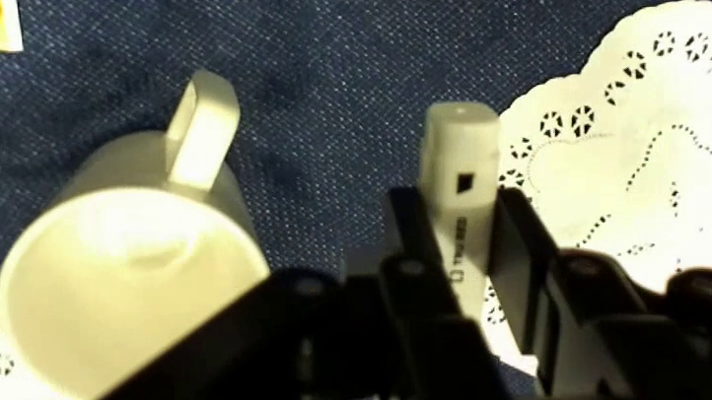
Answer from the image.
Tell me the distance from the viewpoint to pixel <606, 71>.
1) 36.0 centimeters
2) 55.4 centimeters
3) 85.2 centimeters
Answer: 1
If I'm looking through this camera, how far away is pixel <145, 286>?
1) 96.5 centimeters
2) 67.2 centimeters
3) 46.8 centimeters
4) 32.6 centimeters
Answer: 4
What is the distance between the white mug at <119, 292> and the marker at <460, 158>, measured point to point?
1) 21.0 centimeters
2) 69.2 centimeters
3) 38.2 centimeters
4) 11.6 centimeters
Answer: 1
